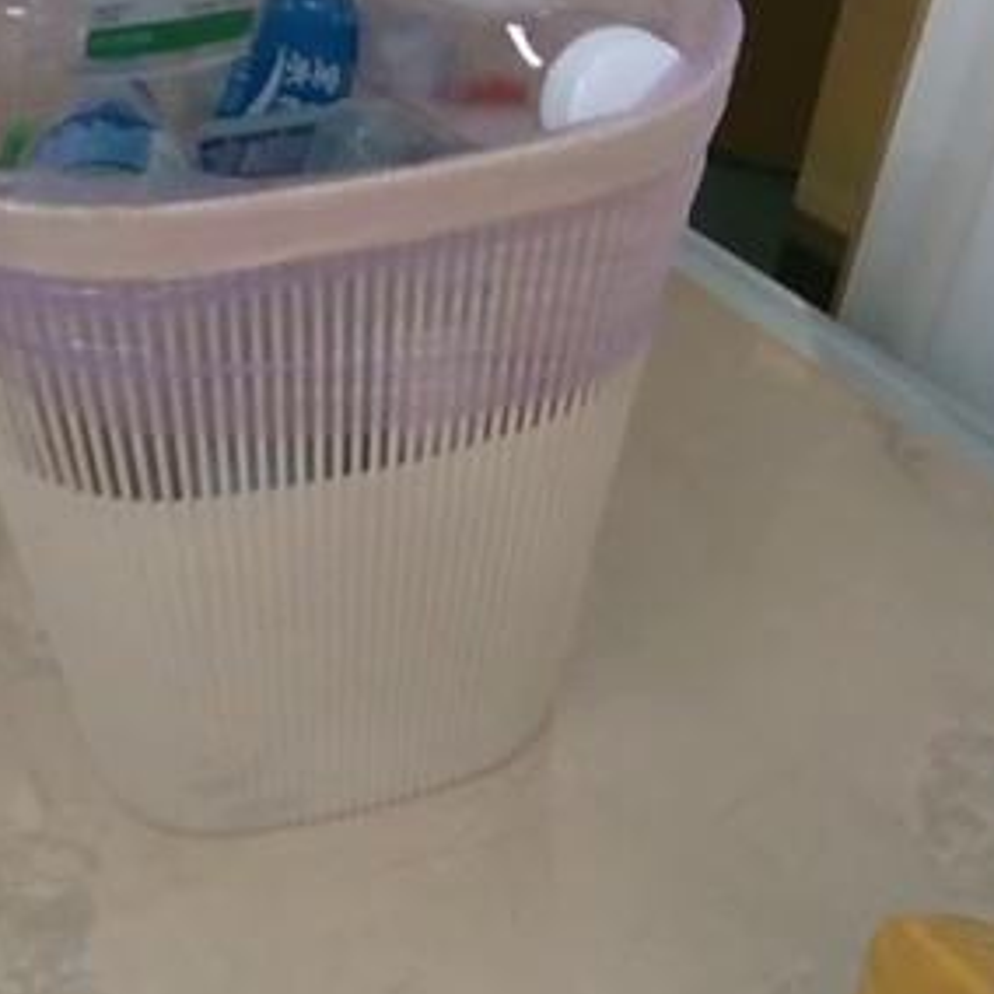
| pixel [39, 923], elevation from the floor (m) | 0.000 |
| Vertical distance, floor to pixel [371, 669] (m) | 0.102 |
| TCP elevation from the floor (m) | 0.385 |
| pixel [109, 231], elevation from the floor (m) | 0.296 |
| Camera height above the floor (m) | 0.474 |
